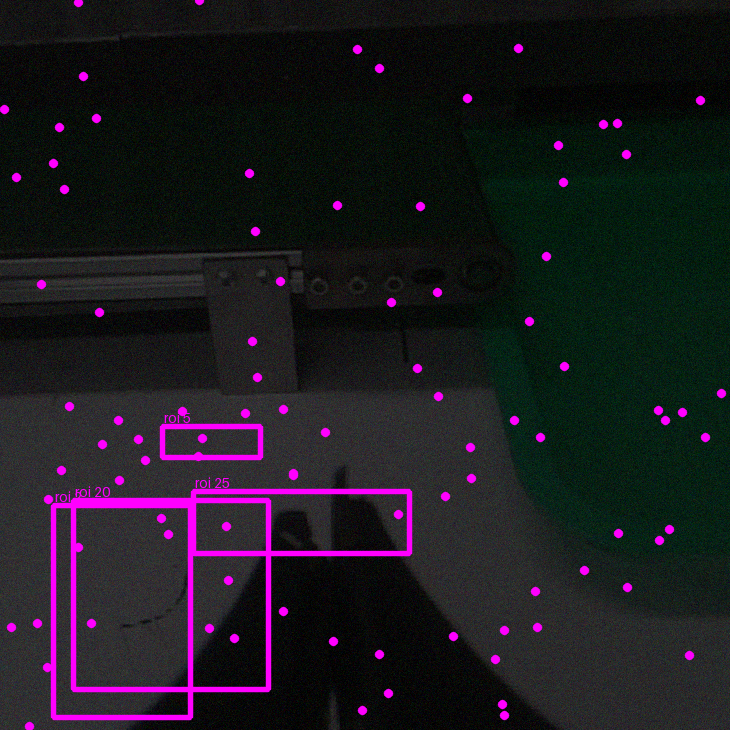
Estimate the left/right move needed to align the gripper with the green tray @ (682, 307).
Right: 17 centimetres.

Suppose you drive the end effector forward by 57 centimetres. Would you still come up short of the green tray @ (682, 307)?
No.

